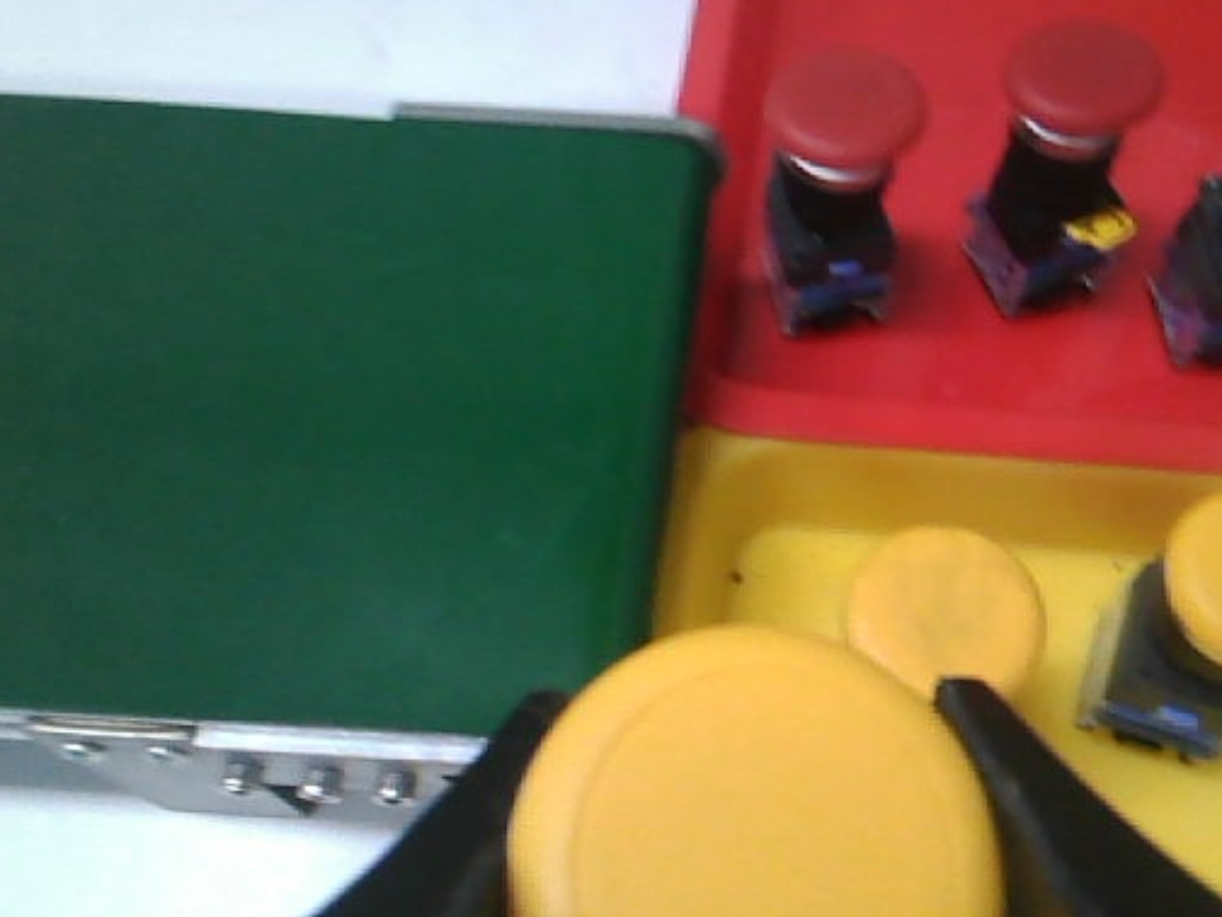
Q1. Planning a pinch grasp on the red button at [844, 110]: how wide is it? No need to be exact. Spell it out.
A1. Four centimetres

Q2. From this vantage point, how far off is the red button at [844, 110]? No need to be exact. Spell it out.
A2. Twenty-eight centimetres

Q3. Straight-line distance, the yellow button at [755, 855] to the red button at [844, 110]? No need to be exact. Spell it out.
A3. Twenty-two centimetres

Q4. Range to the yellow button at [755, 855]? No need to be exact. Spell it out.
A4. Nine centimetres

